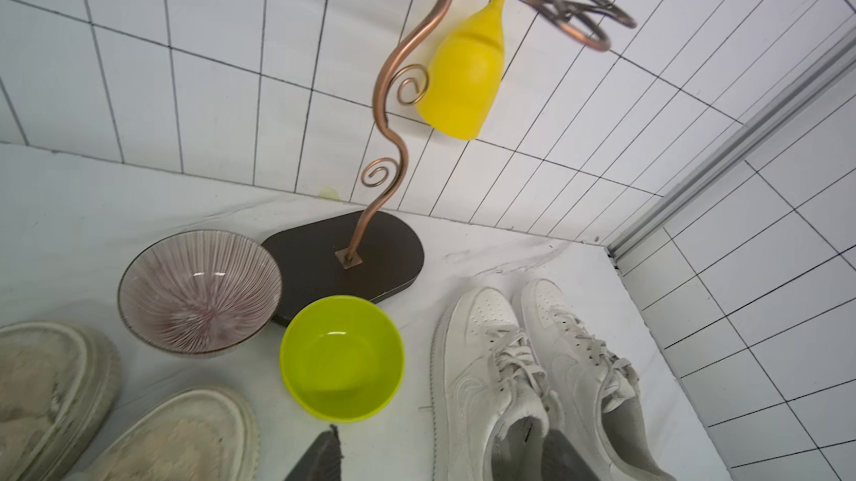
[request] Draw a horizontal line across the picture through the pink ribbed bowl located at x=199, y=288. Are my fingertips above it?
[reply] No.
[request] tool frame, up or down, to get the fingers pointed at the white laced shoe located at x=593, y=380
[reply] Down.
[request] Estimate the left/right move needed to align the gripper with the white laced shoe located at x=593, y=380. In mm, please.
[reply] 165 mm to the right.
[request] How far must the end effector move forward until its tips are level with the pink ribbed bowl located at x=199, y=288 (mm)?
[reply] 204 mm.
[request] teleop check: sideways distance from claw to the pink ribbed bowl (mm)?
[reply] 212 mm to the left.
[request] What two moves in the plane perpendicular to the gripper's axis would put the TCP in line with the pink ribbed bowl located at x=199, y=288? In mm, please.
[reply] 212 mm to the left, 84 mm down.
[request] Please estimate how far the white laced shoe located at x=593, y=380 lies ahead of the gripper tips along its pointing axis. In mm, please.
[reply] 197 mm.
